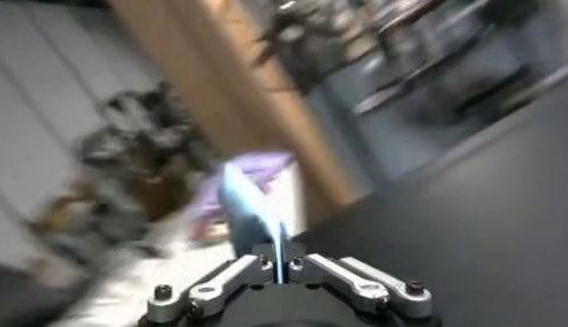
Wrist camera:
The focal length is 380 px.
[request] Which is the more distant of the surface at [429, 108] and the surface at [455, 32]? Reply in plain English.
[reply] The surface at [455, 32], I'd say.
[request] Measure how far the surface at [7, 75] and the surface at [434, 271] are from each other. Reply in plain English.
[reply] About 16 feet apart.
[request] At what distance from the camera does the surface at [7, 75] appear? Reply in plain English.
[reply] About 13 feet from the camera.
